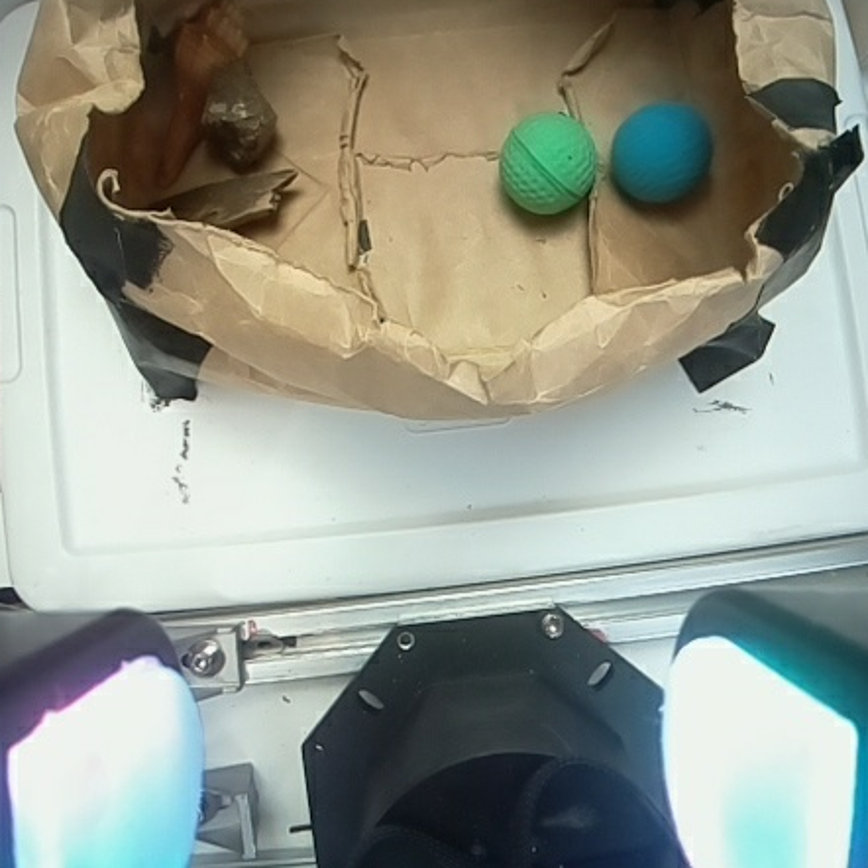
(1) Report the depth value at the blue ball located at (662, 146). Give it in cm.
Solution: In camera coordinates, the blue ball located at (662, 146) has a depth of 25.3 cm.
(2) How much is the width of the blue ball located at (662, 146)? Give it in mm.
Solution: A grasp on the blue ball located at (662, 146) requires a jaw opening of about 39 mm.
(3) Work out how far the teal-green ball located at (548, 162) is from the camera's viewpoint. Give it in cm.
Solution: The teal-green ball located at (548, 162) appears at a camera distance of 25.7 cm.
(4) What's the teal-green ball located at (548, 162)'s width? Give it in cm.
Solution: Measured across, the teal-green ball located at (548, 162) comes to 3.8 cm.
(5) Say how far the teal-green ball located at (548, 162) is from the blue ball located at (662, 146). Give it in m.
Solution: Straight-line distance, the teal-green ball located at (548, 162) to the blue ball located at (662, 146): 0.046 m.
